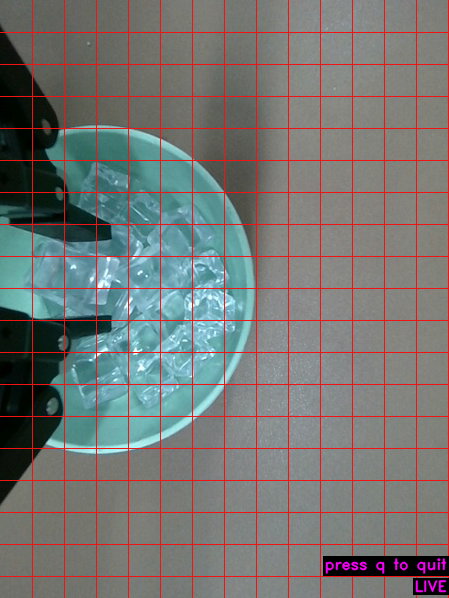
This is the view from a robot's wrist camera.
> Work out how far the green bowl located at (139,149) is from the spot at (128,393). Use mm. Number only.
109
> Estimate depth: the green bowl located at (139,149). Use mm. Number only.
155
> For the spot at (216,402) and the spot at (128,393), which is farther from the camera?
spot at (216,402)
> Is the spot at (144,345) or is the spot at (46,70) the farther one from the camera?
spot at (46,70)
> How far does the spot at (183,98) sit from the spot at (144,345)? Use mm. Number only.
134
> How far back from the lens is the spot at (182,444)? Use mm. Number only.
195
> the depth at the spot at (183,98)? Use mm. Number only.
195
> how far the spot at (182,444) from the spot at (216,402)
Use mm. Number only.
30
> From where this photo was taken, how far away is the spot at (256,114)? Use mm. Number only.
191
